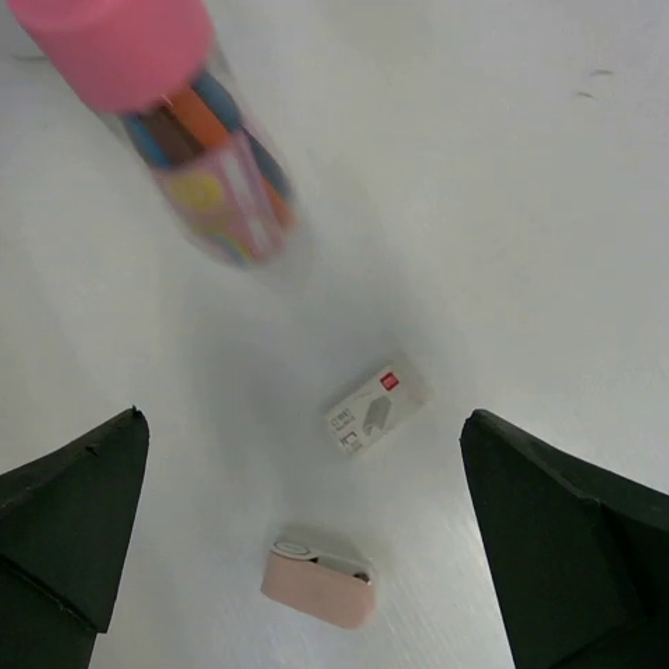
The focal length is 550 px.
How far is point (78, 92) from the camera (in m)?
0.14
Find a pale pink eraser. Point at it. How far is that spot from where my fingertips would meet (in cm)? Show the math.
Where the fingertips would meet: pixel (305, 421), depth ≈ 14.9 cm
Pale pink eraser: pixel (340, 600), depth ≈ 28.2 cm
Ahead = object depth - fingertip depth = 28.2 - 14.9 = 13.3 cm
Right of the fingertips ≈ 1.6 cm
Down from the fingertips ≈ 11.2 cm
Distance = √(ahead² + right² + down²) = √(13.3² + 1.6² + 11.2²) = 17.5 cm
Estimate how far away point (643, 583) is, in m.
0.07
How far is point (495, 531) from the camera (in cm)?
12.4
